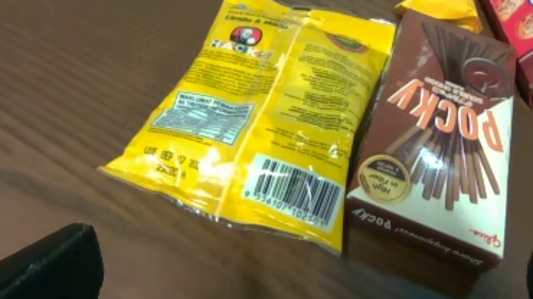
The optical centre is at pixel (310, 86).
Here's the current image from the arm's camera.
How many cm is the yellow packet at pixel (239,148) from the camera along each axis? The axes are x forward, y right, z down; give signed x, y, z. (21.5, -3.3, 2.9)
